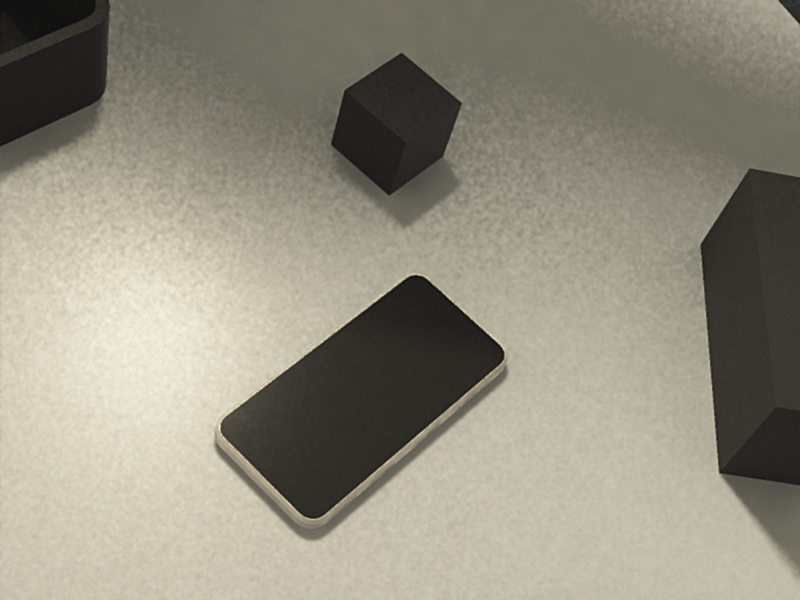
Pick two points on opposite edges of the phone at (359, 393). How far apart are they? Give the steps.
Physical span ≈ 7.2 cm
Endpoints: (316, 343), (408, 451)
Apparent span = √((408 − 316)² + (451 − 343)²) = 142 px
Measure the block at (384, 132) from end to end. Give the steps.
Physical span ≈ 6.3 cm
Endpoints: (356, 165), (432, 78)
Apparent span = √((432 − 356)² + (165 − 78)²) = 116 px
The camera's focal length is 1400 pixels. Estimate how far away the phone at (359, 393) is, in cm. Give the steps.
Distance = focal length × physical span ÷ apparent span = 1400 × 7.2 ÷ 142 = 71.0 cm
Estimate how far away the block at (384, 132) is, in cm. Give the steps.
Distance = focal length × physical span ÷ apparent span = 1400 × 6.3 ÷ 116 = 76.0 cm
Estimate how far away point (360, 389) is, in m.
0.685
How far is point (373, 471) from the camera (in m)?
0.662
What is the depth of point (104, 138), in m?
0.749
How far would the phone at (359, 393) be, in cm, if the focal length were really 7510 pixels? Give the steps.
Distance = focal length × physical span ÷ apparent span = 7510 × 7.2 ÷ 142 = 380.8 cm
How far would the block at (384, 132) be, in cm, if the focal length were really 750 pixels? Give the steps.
Distance = focal length × physical span ÷ apparent span = 750 × 6.3 ÷ 116 = 40.7 cm
